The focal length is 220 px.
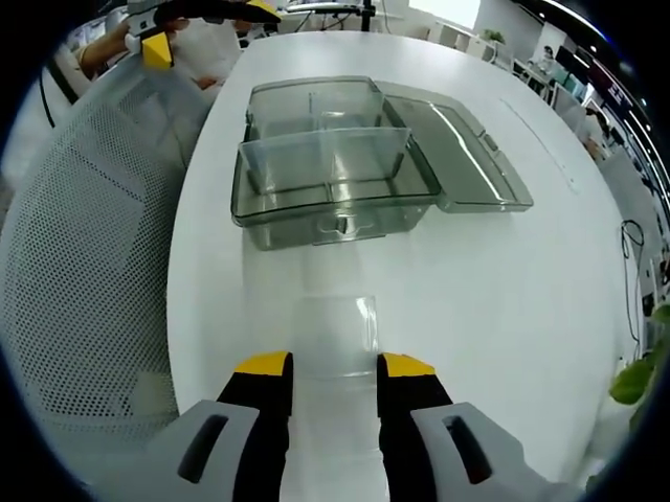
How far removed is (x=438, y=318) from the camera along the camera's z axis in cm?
13.1

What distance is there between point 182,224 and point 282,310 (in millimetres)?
115

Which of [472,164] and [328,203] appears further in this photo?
[472,164]

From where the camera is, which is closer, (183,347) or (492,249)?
(183,347)

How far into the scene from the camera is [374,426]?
105 mm

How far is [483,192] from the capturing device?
136 millimetres

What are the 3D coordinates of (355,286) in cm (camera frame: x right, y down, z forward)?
(1.2, 1.9, 13.9)

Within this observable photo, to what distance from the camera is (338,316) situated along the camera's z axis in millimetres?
131

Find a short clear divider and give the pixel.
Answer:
(337, 319)

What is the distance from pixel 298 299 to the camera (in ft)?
0.442

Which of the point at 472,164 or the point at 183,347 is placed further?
the point at 472,164

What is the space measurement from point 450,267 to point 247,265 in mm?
143

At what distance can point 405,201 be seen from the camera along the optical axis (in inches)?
4.36

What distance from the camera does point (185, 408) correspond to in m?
0.101

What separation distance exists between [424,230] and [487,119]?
0.894 ft

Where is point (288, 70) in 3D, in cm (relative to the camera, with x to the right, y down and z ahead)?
(-7.9, -31.2, 26.9)

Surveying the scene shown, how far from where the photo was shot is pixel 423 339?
0.414ft

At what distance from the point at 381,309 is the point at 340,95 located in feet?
0.668
